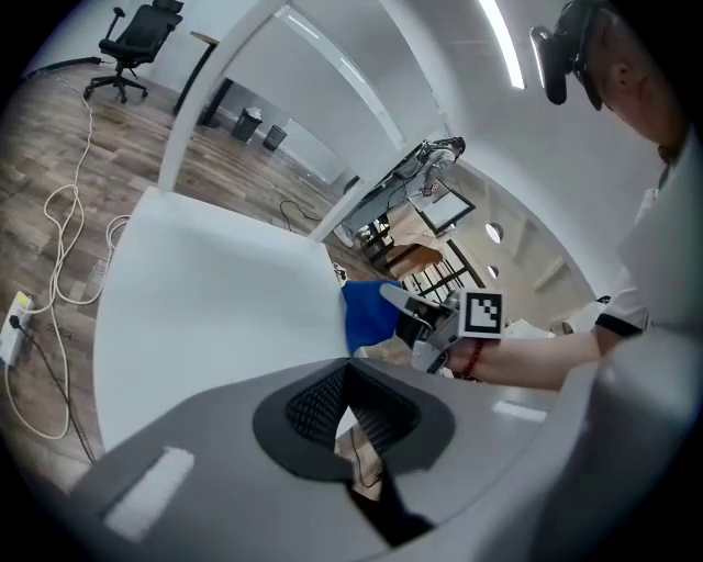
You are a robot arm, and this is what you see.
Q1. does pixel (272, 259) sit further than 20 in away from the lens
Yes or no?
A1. No

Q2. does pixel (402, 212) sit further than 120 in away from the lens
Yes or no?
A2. No

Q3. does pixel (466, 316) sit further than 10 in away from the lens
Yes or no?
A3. No

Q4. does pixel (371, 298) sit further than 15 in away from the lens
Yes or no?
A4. No

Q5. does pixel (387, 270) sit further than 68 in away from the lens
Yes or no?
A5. Yes

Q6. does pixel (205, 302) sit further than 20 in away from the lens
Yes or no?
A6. No

